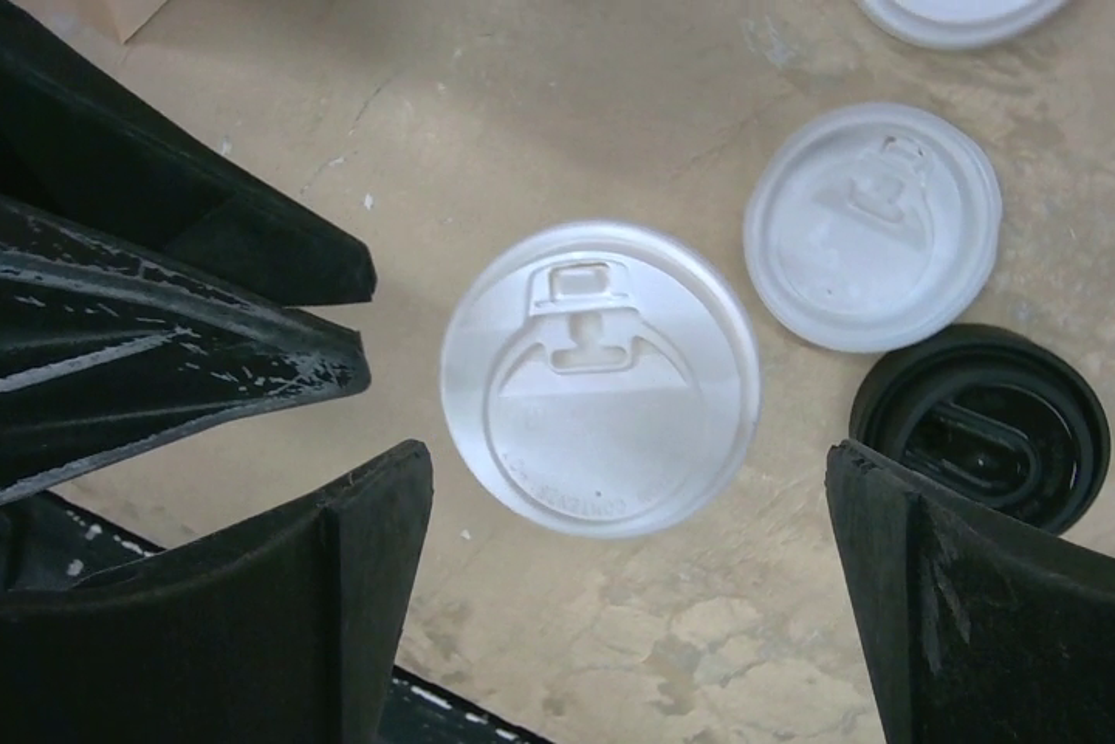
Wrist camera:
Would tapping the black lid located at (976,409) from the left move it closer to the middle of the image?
No
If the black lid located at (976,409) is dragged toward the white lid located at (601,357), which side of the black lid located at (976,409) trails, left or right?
Right
